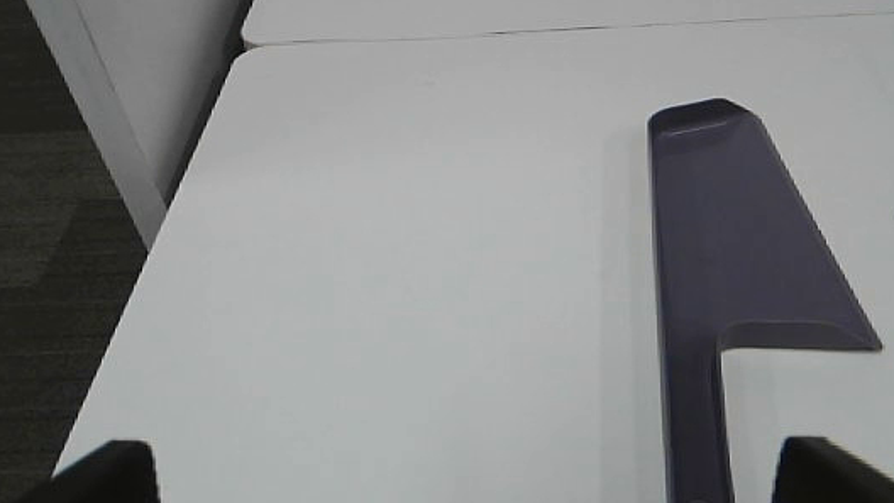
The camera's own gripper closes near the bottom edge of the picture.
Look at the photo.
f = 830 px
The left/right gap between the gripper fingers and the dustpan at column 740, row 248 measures seventeen centimetres right.
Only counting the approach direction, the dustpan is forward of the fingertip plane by thirty-eight centimetres.
